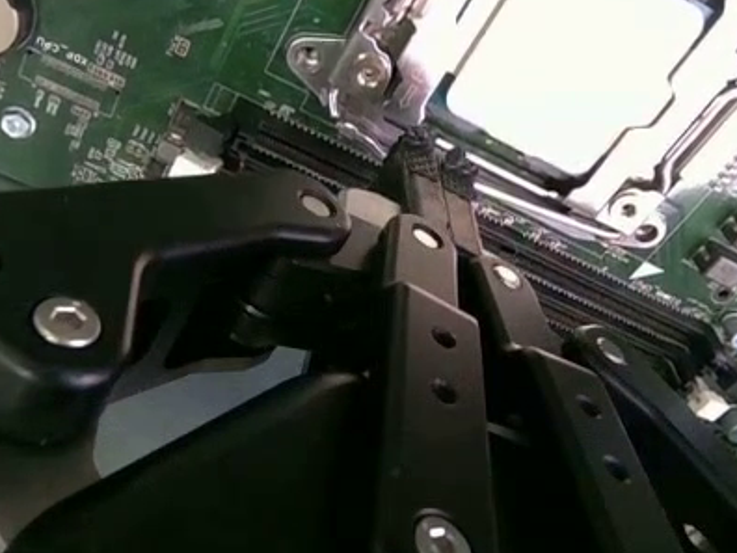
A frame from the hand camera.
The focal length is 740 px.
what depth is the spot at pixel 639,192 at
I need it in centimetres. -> The camera sees the spot at pixel 639,192 at a depth of 17.2 cm.
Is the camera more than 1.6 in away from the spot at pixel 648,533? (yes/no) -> Yes.
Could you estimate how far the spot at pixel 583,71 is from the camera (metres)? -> Along the camera's viewing axis, the spot at pixel 583,71 is 0.151 m out.
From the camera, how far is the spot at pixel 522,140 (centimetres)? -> Seen from the camera, the spot at pixel 522,140 lies at a depth of 16.1 cm.
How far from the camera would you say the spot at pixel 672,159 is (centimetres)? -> The spot at pixel 672,159 has a depth from the camera of 16.7 cm.
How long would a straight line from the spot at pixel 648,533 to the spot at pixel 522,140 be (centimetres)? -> In the real scene, the spot at pixel 648,533 and the spot at pixel 522,140 are separated by 10.1 cm, point to point.
